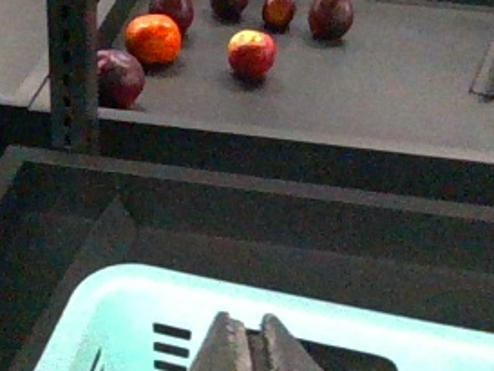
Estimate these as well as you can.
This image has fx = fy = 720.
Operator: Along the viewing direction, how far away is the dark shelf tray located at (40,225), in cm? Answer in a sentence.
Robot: The camera sees the dark shelf tray located at (40,225) at a depth of 79.3 cm.
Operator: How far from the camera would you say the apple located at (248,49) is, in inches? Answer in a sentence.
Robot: From where the picture was taken, the apple located at (248,49) is about 43.9 in away.
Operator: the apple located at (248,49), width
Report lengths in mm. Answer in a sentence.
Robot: For the apple located at (248,49), the width is 73 mm.
